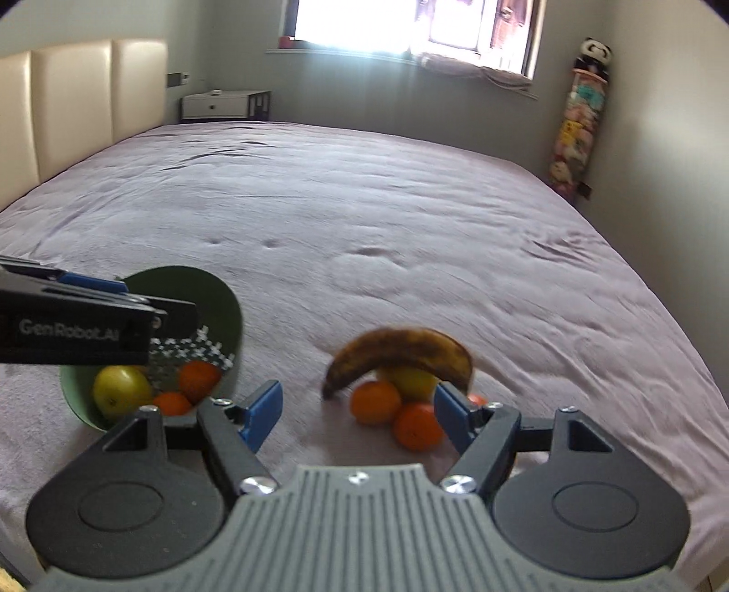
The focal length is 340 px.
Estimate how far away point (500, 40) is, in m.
2.142
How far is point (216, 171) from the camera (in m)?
0.856
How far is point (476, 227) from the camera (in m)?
0.728
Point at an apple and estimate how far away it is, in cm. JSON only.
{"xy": [122, 389], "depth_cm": 24.7}
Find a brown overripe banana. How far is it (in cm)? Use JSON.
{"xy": [423, 348], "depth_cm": 29.4}
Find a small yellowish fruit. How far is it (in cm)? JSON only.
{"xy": [416, 385], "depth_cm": 32.5}
